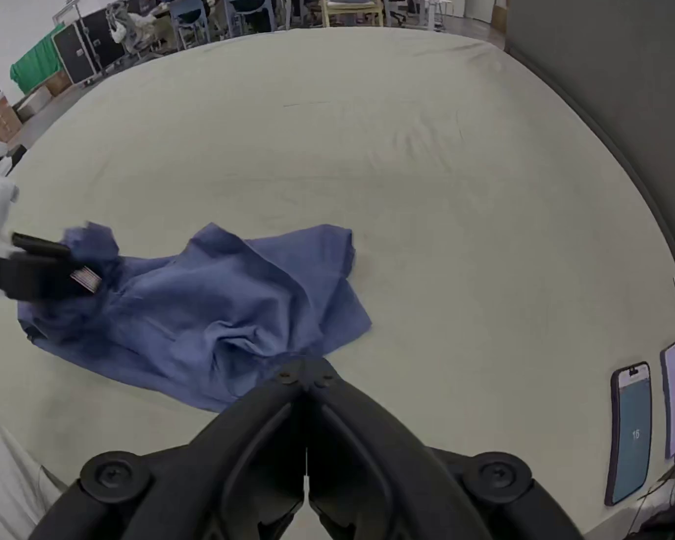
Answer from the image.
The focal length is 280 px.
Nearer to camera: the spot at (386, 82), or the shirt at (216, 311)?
the shirt at (216, 311)

